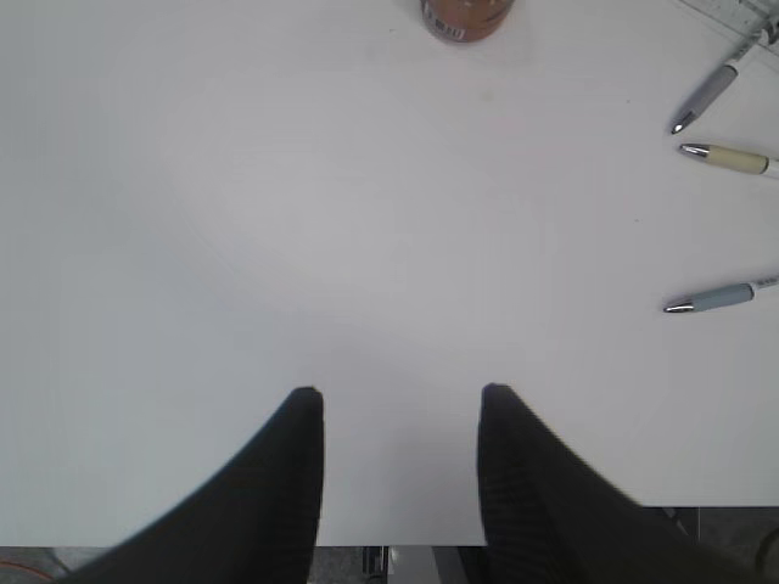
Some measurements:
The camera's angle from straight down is 3°.
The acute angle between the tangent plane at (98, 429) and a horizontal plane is 0°.
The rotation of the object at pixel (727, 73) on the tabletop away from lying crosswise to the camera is 47°.
